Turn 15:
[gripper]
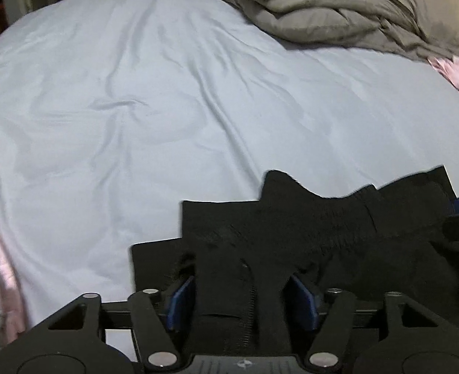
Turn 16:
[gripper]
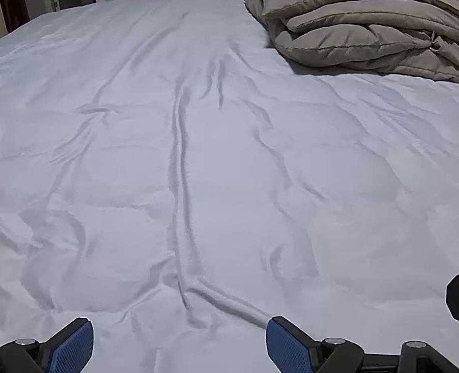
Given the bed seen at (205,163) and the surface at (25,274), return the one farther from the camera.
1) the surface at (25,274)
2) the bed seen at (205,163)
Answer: 2) the bed seen at (205,163)
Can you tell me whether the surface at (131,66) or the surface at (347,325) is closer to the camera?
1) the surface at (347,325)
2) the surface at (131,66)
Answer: 1) the surface at (347,325)
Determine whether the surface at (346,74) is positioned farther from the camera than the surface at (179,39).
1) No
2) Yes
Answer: 1) No
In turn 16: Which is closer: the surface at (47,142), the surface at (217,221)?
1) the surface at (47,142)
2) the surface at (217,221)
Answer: 2) the surface at (217,221)
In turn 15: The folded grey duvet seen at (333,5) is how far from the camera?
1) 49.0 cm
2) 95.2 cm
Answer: 1) 49.0 cm
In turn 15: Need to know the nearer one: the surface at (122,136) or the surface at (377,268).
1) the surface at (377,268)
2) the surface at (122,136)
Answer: 1) the surface at (377,268)
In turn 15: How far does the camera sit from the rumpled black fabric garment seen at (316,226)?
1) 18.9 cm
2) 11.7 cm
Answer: 1) 18.9 cm
